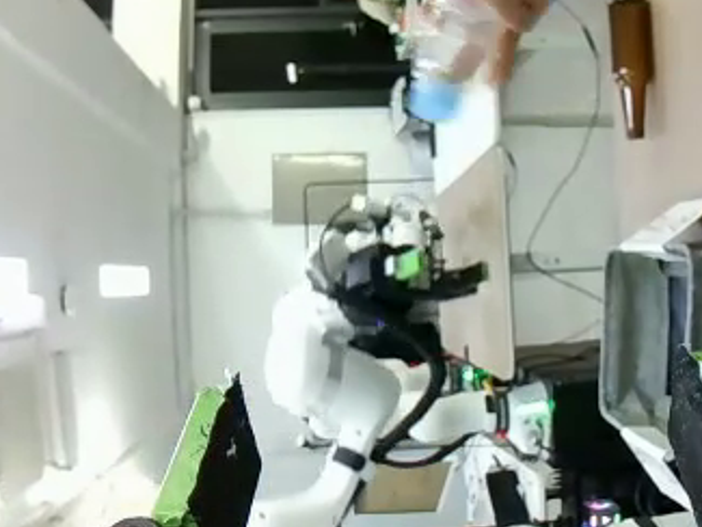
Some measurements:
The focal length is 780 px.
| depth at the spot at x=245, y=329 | 17.7 ft |
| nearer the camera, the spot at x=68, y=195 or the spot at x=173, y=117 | the spot at x=68, y=195 |
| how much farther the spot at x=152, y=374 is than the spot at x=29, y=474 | 6.1 ft |
